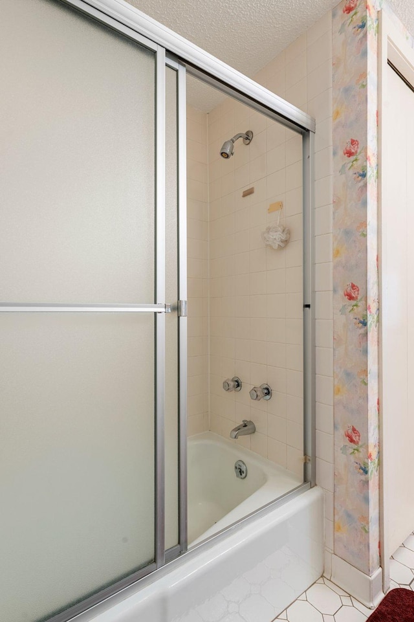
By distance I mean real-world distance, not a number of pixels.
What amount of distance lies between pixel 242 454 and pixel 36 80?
71.1 inches

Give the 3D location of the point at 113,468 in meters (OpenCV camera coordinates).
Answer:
(-0.25, 0.42, 0.87)

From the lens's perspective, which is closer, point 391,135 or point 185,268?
point 185,268

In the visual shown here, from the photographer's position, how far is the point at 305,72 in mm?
1522

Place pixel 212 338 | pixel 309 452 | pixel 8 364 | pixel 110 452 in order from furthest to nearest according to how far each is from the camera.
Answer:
pixel 212 338
pixel 309 452
pixel 110 452
pixel 8 364

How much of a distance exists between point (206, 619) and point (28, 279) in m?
1.11

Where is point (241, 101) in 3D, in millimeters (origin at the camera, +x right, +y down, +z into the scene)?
(136, -820, 1291)

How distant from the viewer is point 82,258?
83cm

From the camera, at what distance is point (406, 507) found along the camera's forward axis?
1591 millimetres

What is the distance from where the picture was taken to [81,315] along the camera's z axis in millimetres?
831

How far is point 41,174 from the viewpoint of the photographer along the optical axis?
0.76 m

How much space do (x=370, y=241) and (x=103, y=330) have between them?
3.44 feet

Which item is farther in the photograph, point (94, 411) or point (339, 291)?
point (339, 291)

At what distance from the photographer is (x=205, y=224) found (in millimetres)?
2182

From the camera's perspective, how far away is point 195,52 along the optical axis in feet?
3.37

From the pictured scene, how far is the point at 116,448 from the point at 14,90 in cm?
89

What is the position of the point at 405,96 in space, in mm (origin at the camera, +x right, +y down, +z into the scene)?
(959, -1036, 1592)

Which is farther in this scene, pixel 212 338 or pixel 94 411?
pixel 212 338

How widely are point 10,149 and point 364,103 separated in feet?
4.13

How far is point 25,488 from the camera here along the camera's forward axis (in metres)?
0.74

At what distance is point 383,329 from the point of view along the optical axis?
1324 millimetres

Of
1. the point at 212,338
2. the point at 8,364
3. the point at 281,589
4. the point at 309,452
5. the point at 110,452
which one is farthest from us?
the point at 212,338

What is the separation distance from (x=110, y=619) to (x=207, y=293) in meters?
1.65
